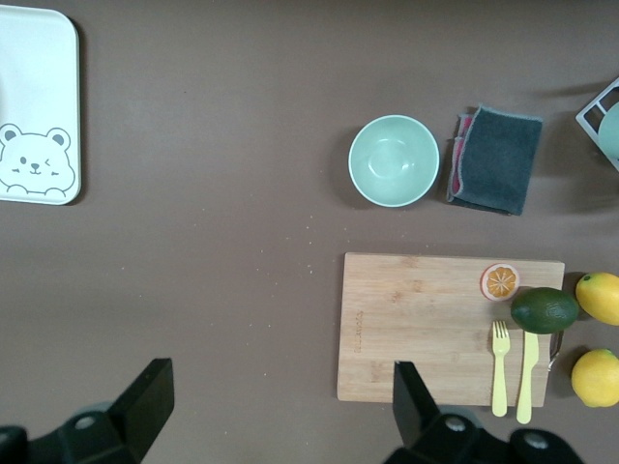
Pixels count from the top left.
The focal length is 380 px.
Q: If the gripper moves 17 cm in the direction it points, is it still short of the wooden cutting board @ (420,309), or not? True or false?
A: true
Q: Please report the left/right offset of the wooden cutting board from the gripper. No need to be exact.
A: right: 18 cm
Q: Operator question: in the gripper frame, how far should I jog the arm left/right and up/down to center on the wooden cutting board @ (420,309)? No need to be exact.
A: right: 18 cm, then down: 10 cm
